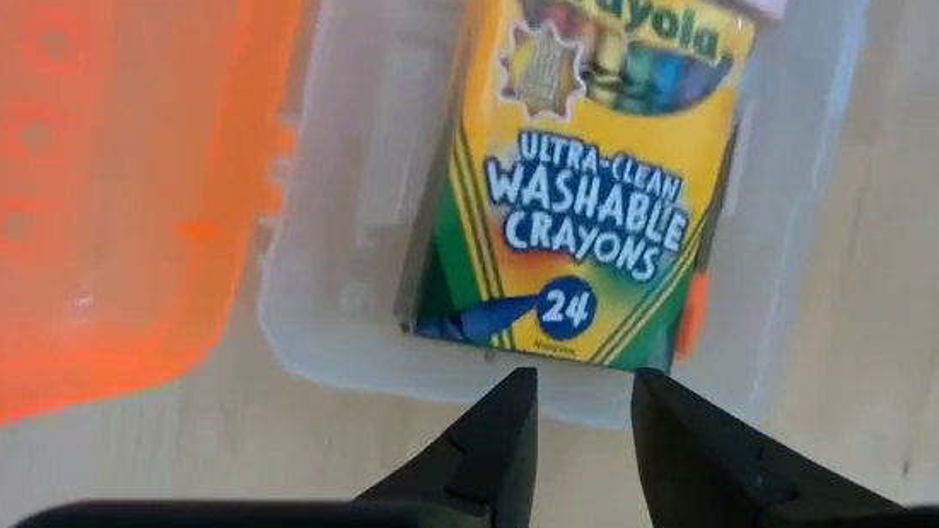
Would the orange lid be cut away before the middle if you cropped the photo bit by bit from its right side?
No.
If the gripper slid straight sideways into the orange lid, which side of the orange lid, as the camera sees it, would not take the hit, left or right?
Left.
